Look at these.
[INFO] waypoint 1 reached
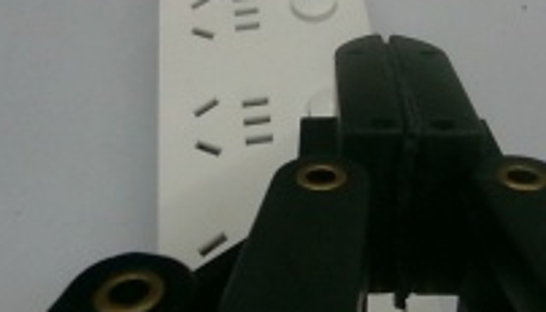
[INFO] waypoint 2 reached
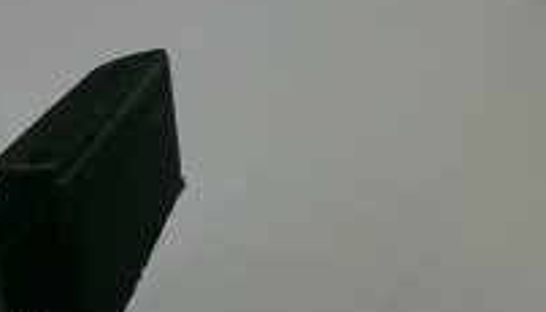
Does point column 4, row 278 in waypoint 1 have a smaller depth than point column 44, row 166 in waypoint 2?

Nope.

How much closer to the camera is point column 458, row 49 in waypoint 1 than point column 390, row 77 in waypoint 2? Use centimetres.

10.5

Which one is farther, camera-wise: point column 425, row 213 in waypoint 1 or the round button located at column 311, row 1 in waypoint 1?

round button located at column 311, row 1 in waypoint 1

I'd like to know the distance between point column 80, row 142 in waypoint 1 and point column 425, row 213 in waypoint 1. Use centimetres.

16.0

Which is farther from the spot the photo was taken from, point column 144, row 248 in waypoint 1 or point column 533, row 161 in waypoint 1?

point column 144, row 248 in waypoint 1

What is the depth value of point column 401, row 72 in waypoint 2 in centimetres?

32.9

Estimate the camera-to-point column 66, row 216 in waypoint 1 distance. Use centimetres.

20.2

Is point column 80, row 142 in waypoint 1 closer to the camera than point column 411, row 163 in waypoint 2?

Yep.

